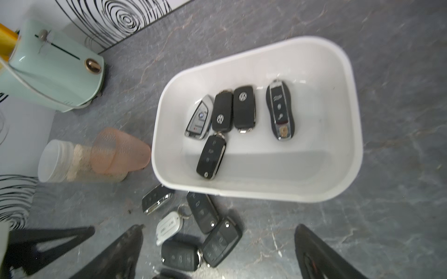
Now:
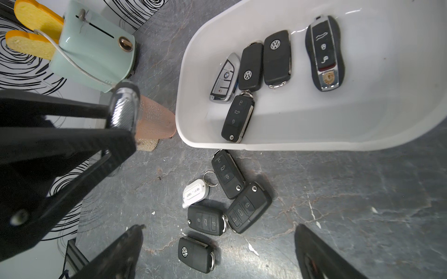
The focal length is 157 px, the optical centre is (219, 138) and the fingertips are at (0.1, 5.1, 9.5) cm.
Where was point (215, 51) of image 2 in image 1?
[191, 91]
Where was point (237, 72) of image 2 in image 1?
[211, 114]
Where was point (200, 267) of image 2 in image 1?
out of view
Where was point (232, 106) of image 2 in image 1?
[207, 145]
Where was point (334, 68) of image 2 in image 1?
[287, 124]
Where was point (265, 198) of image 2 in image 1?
[236, 233]
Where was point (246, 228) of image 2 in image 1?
[220, 262]
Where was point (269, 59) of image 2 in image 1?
[238, 108]
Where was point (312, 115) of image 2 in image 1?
[272, 159]
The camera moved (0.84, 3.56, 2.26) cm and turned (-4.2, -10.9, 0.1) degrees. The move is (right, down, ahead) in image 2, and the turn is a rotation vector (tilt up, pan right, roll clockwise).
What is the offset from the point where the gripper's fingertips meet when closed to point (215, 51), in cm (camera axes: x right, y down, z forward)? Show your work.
Match in image 1: (191, 91)
Lens distortion: small, but non-square pixels can throw off triangulation
Depth: about 25.1 cm
Right of the camera: about -0.6 cm
Down from the camera: about -13.1 cm
Offset = (right, down, depth) - fingertips = (-0.6, -13.1, 25.1) - (0.1, 5.1, 9.5) = (-0.7, -18.2, 15.6) cm
Between the fingers? no
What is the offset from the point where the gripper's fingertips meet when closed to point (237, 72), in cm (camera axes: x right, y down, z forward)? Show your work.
Match in image 1: (211, 114)
Lens distortion: small, but non-square pixels can throw off triangulation
Depth: about 23.7 cm
Right of the camera: about 2.8 cm
Down from the camera: about -9.4 cm
Offset = (right, down, depth) - fingertips = (2.8, -9.4, 23.7) - (0.1, 5.1, 9.5) = (2.7, -14.5, 14.2) cm
Between the fingers? no
